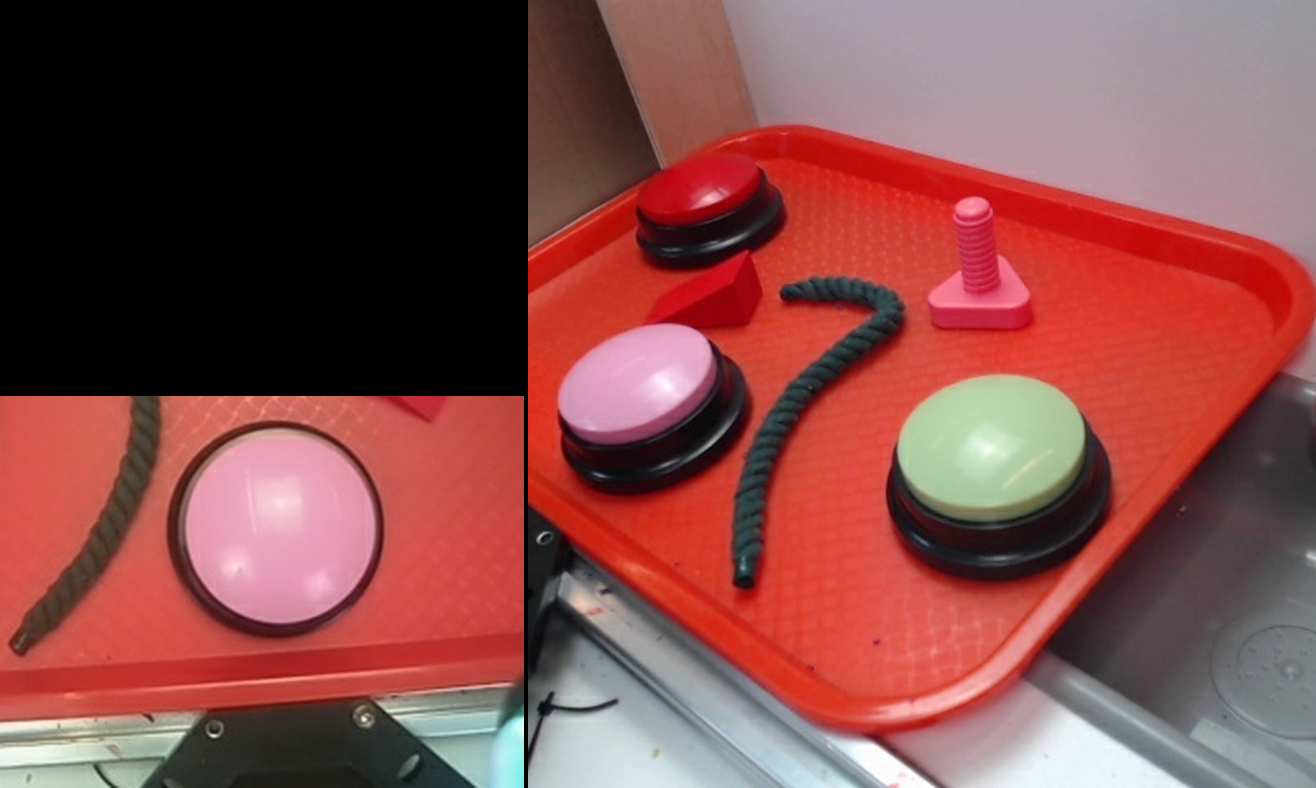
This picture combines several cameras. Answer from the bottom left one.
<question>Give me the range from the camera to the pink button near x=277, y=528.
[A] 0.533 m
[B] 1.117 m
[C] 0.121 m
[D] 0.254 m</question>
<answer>D</answer>
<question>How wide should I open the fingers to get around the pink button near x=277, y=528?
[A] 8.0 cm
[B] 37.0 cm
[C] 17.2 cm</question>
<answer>A</answer>
